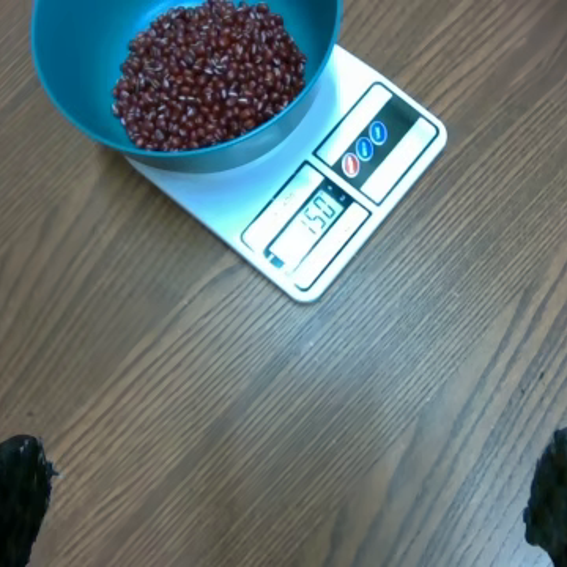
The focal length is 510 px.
how far is the blue bowl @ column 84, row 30 off the gripper line vertically in the hand cam up by 7.5 cm
Tool tip moves 15 cm along its heading. Still short of the white scale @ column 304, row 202 afterwards? yep
Along the line the hand is pointing, how far ahead of the fingertips does the blue bowl lie? 26.6 cm
